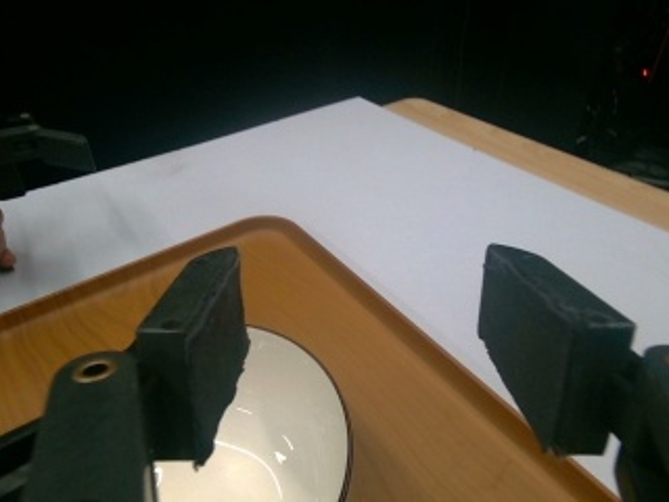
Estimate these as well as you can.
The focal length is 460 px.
Comparing the spot at x=463, y=335 with the spot at x=402, y=88, the object at greater depth is the spot at x=402, y=88.
Between the spot at x=496, y=417 and the spot at x=442, y=47, the one lying at greater depth is the spot at x=442, y=47.
Comparing the spot at x=517, y=210 and the spot at x=431, y=126, the more distant object is the spot at x=431, y=126.
